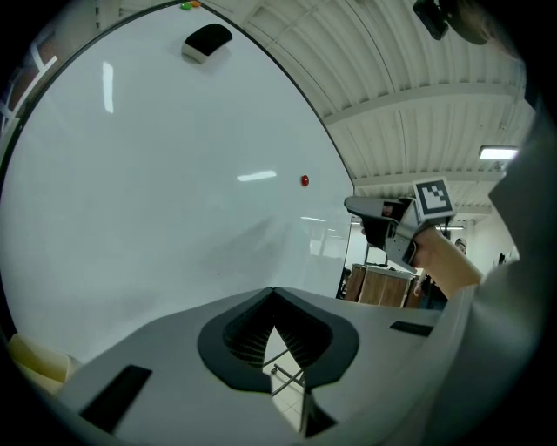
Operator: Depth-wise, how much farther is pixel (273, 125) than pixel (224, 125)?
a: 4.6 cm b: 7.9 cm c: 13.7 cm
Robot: b: 7.9 cm
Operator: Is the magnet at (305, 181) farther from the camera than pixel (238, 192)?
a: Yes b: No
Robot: a: Yes
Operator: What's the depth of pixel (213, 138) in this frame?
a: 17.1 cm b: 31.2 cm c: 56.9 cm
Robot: a: 17.1 cm
